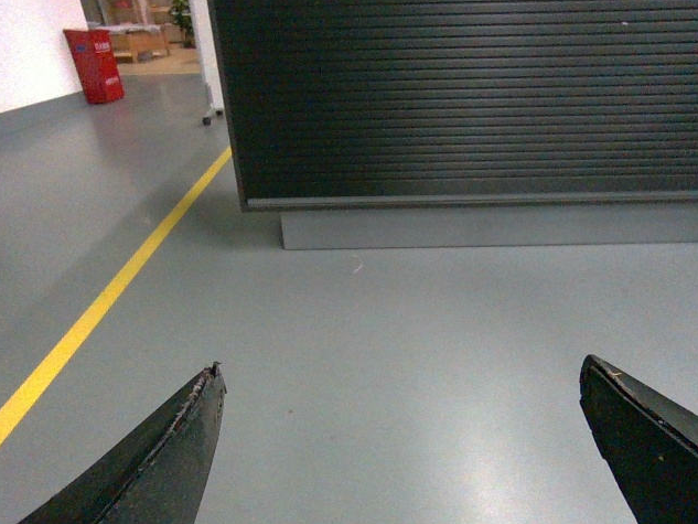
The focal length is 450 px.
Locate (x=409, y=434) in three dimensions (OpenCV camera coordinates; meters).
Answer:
(0.105, 0.299, 0.758)

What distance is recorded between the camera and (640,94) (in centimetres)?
105.2

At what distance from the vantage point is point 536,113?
107.8 centimetres

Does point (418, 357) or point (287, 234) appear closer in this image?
point (418, 357)

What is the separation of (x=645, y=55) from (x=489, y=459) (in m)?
0.98

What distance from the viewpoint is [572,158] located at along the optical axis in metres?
1.13

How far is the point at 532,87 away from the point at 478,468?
0.86m

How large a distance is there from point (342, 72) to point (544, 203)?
63.0 centimetres

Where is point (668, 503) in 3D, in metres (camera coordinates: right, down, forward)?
(0.055, 0.041, 0.073)

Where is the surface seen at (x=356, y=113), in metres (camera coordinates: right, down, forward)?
(0.019, -0.366, 1.090)

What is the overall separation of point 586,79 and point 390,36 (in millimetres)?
477

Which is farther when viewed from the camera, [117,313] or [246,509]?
[117,313]

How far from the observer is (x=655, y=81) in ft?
3.41

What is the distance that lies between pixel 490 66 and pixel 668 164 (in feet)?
1.82

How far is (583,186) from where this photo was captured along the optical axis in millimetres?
1165

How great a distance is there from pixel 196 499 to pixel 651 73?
130.1cm

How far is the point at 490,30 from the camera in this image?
996 mm

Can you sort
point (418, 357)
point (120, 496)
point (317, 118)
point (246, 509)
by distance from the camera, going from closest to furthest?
point (120, 496), point (246, 509), point (418, 357), point (317, 118)

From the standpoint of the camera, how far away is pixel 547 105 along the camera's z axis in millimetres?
1069

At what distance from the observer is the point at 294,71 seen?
104.9 cm

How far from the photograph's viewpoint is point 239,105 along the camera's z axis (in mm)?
1092

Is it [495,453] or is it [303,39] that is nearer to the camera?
[495,453]

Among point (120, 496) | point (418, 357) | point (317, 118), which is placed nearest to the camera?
point (120, 496)
